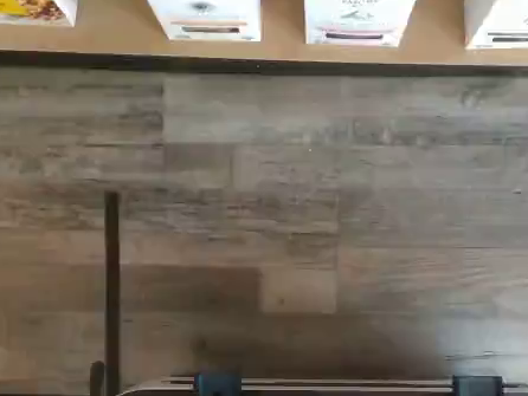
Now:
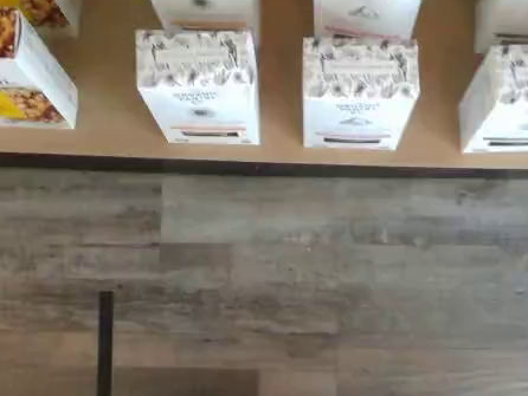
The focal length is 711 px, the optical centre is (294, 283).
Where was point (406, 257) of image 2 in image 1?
[407, 157]
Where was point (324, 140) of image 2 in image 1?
[326, 35]
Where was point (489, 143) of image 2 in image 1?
[493, 39]
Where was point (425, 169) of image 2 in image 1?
[428, 66]
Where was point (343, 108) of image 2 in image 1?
[345, 0]
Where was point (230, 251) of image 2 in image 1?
[232, 151]
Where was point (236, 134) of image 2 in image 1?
[237, 29]
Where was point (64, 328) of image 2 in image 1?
[72, 226]
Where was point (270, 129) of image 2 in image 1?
[271, 24]
